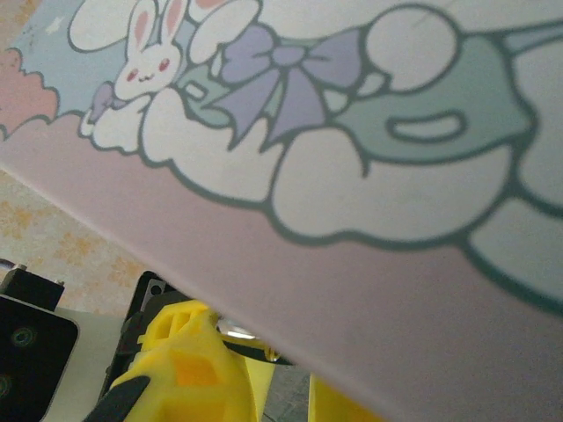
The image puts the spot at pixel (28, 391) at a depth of 13.5cm.
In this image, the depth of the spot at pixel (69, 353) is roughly 14.7cm.
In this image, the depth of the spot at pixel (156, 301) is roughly 15.7cm.
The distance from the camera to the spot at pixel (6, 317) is 13.3cm.
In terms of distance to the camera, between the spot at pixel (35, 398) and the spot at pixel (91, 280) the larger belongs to the spot at pixel (91, 280).
